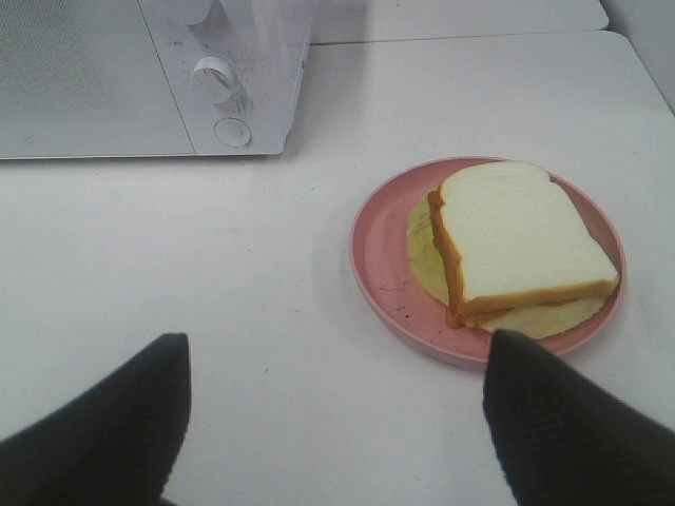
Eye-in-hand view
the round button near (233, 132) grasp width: 3.5 cm
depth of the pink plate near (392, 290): 42.9 cm
